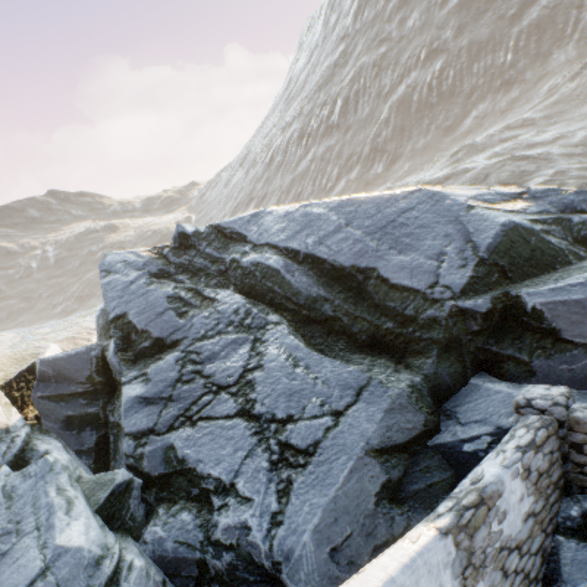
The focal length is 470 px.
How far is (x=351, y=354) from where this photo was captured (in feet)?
34.5

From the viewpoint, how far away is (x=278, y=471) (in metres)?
7.83

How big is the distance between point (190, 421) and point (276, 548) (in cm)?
326

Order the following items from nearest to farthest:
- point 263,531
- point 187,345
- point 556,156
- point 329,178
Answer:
point 263,531 → point 187,345 → point 556,156 → point 329,178

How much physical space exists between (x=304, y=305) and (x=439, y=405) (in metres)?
3.89

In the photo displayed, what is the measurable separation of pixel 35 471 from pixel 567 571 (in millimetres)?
9433

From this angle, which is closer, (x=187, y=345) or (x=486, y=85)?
(x=187, y=345)

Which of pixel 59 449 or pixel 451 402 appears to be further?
pixel 59 449

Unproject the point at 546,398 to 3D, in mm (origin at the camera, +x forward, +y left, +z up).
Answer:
(7249, -3860, -1654)

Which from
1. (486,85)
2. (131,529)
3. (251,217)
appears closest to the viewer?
(131,529)

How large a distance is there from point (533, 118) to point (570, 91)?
6237mm

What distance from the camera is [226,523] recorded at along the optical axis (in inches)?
294

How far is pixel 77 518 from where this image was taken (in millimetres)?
7391

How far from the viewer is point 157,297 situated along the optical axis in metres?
12.7

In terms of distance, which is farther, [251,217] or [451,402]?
[251,217]

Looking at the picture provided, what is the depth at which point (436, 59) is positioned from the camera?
7683cm

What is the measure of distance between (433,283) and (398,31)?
8873cm

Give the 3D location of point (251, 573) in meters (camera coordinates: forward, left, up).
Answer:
(7.28, 0.70, -4.72)

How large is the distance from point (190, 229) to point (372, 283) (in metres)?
6.30

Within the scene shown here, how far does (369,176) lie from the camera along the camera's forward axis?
73.4m

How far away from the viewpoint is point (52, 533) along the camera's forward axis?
6.95 metres

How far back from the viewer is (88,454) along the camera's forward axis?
1380 centimetres

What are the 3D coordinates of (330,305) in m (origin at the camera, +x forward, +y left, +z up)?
(11.27, -0.86, -0.37)
